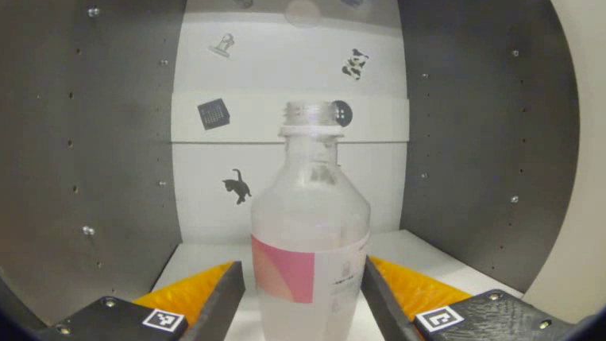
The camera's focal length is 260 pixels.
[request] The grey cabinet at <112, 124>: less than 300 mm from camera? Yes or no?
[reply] yes
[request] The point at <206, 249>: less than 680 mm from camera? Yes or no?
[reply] yes
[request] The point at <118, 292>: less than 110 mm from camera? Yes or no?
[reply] no
